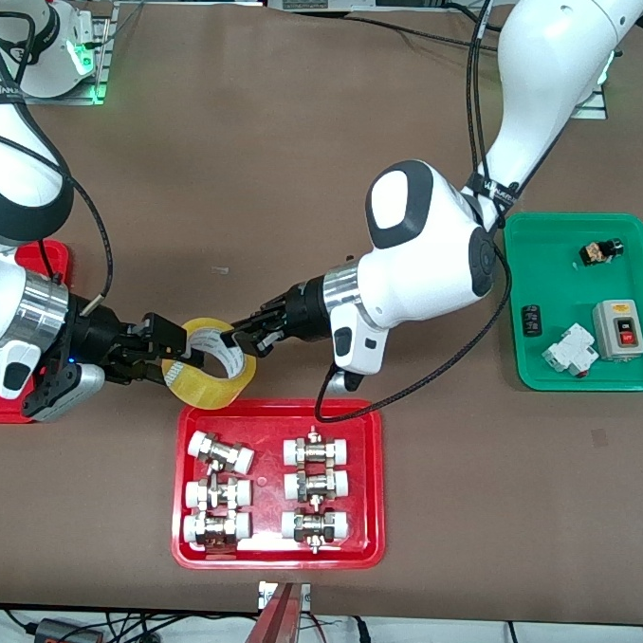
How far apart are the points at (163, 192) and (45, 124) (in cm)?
29.6
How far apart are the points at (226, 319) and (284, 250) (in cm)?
17.1
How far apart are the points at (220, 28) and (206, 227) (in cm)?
46.2
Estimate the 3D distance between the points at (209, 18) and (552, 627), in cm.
131.6
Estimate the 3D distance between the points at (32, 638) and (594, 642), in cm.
85.6
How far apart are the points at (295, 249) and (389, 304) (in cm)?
53.0
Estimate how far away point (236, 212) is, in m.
1.187
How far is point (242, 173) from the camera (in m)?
1.215
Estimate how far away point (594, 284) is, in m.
1.134
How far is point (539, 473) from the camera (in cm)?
102.7
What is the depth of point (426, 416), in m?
1.061
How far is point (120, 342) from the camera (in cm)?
70.3
